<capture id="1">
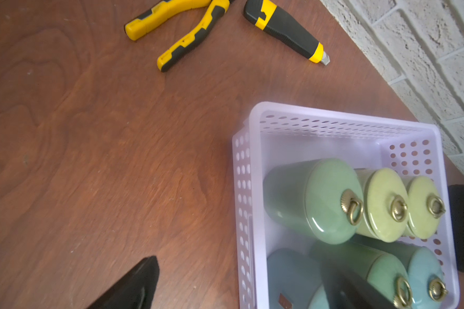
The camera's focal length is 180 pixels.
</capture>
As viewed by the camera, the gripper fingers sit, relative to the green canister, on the left.
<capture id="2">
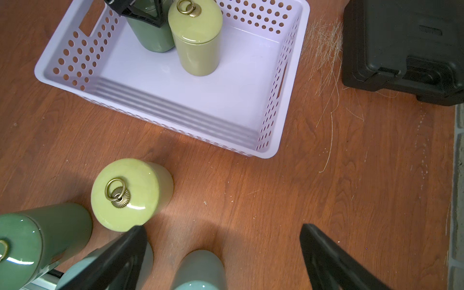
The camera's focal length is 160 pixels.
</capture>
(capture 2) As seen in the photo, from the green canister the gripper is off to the right.
